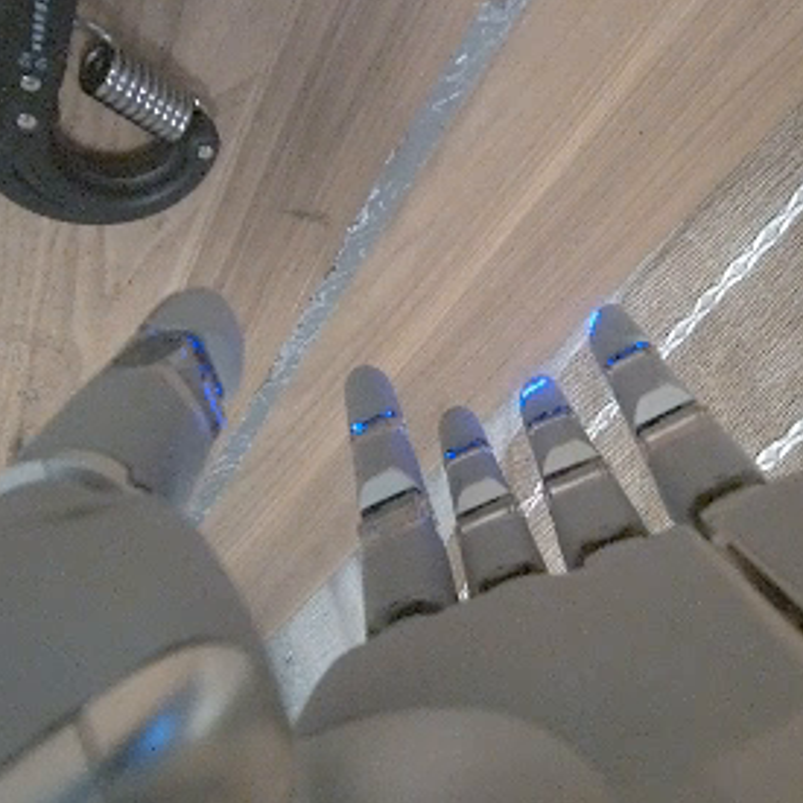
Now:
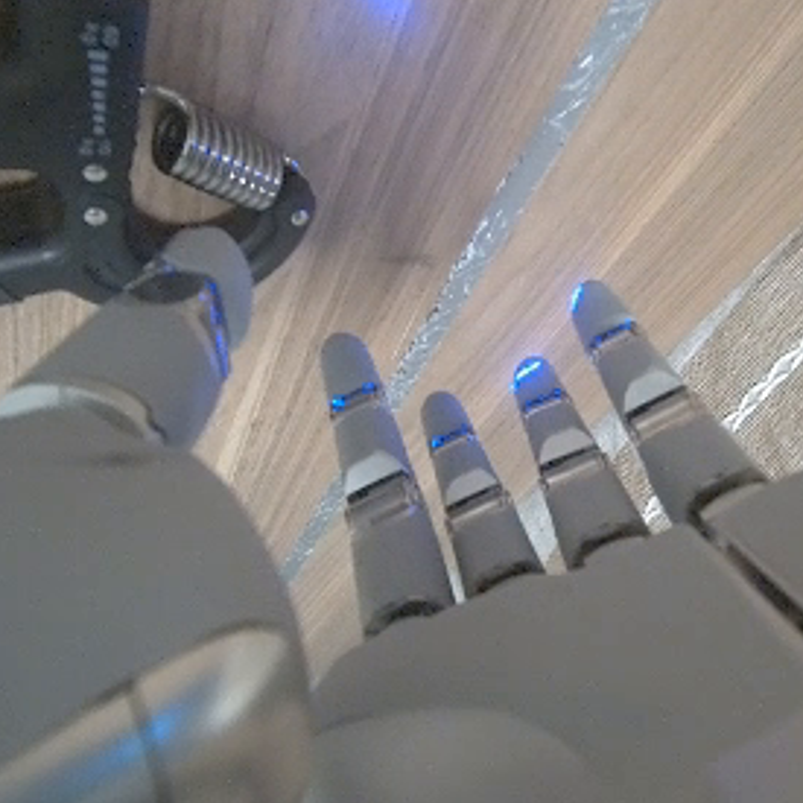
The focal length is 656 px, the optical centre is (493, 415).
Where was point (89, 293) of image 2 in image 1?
[14, 194]
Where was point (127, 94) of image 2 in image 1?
[62, 22]
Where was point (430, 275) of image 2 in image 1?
[328, 234]
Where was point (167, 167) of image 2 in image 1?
[92, 90]
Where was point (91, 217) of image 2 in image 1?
[23, 122]
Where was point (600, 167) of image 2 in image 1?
[479, 154]
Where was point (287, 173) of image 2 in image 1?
[195, 112]
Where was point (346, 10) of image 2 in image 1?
out of view
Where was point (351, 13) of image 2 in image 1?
out of view
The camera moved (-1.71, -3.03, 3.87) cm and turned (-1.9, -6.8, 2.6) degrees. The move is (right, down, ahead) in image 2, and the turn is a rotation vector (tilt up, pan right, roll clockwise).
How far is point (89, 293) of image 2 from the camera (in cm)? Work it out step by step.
In image 1: (14, 194)
Lens distortion: small, but non-square pixels can throw off triangulation
Depth ≈ 15.5 cm
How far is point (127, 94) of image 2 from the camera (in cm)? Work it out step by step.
In image 1: (62, 22)
Lens distortion: small, but non-square pixels can throw off triangulation
Depth ≈ 12.4 cm
